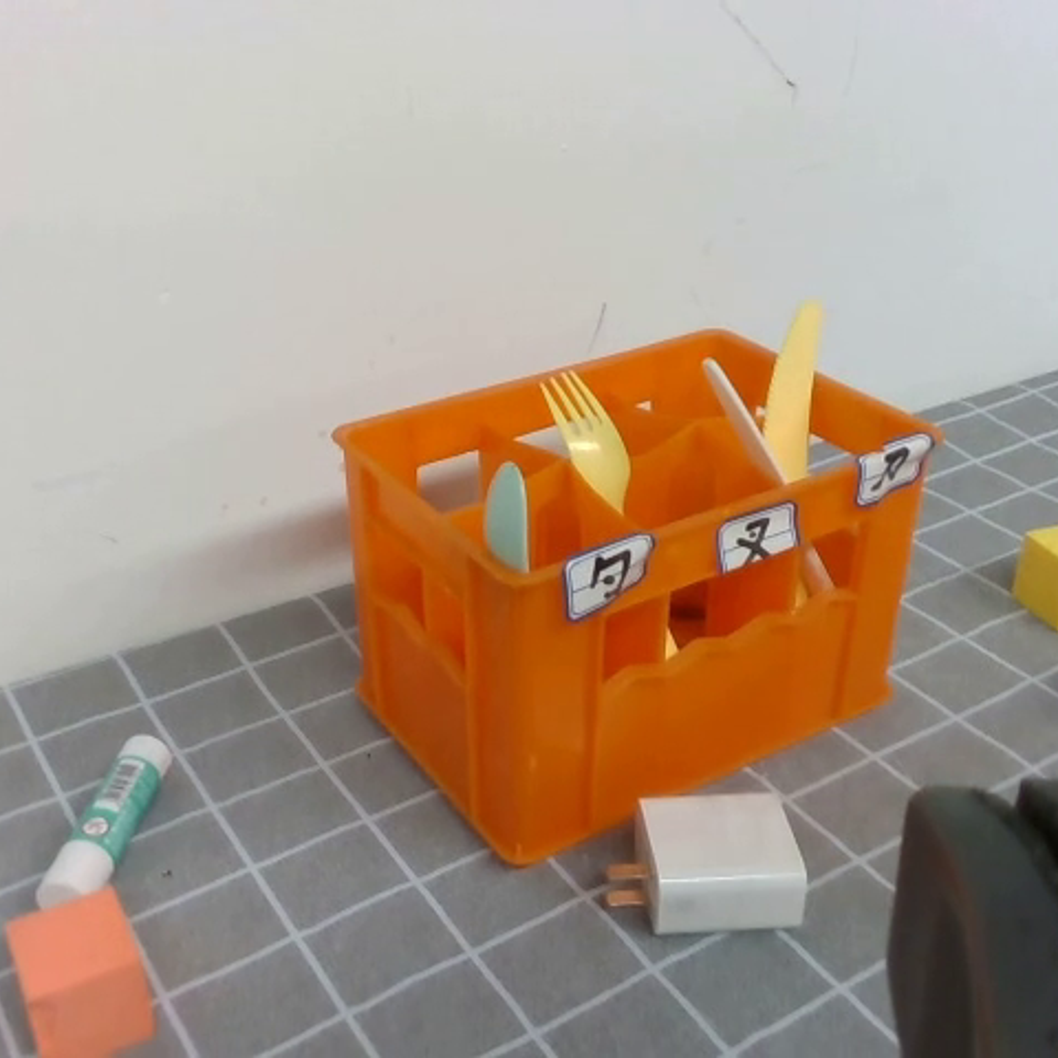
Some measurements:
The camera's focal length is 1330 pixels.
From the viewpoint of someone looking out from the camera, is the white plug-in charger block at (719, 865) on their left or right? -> right
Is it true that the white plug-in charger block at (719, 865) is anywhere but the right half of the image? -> no
